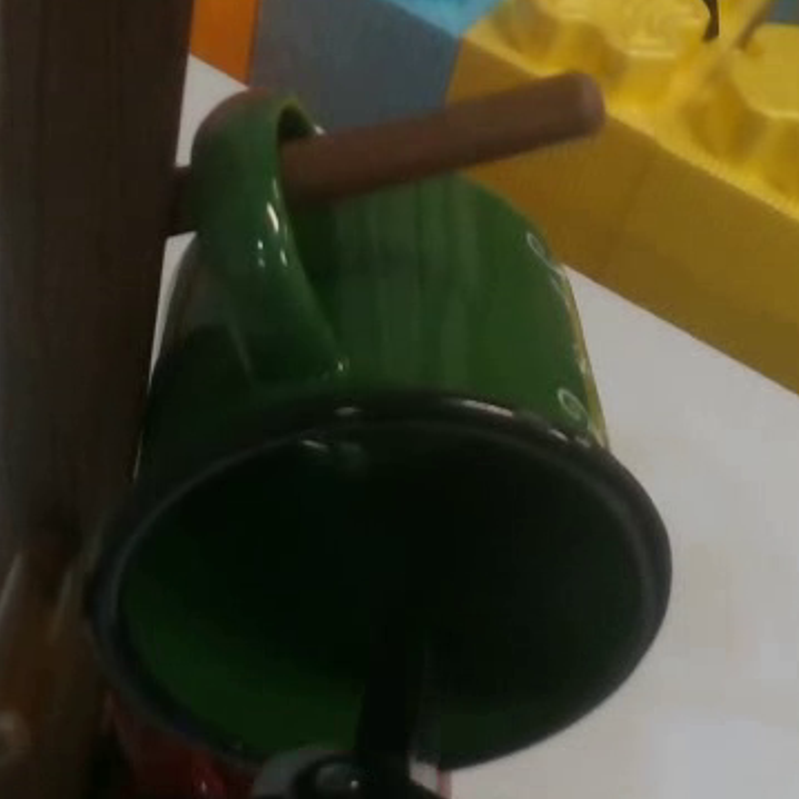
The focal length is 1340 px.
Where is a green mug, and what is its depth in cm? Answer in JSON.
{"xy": [257, 524], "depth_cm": 22.9}
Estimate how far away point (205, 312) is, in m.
0.191
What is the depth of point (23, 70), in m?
0.152
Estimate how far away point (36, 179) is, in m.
0.164
